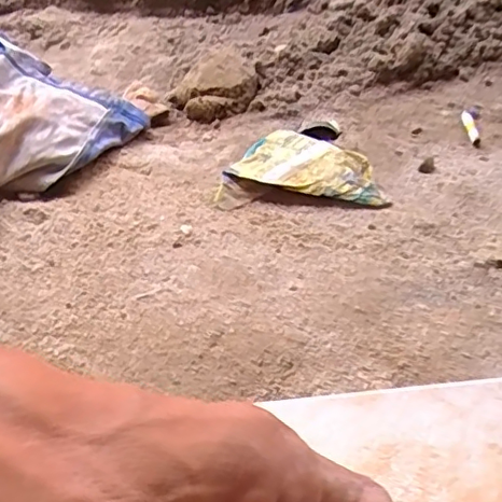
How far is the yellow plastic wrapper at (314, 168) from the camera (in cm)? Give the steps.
Opposite edges: (218, 193), (391, 203)
Real size ≈ 14.9 cm
Size in pixels = sqrt((391 - 218)^2 + (203 - 193)^2) = 173 px
Focal length ≈ 610 px
Depth = focal length * real size / size in pixels = 610 * 14.9 / 173 = 52.5 cm
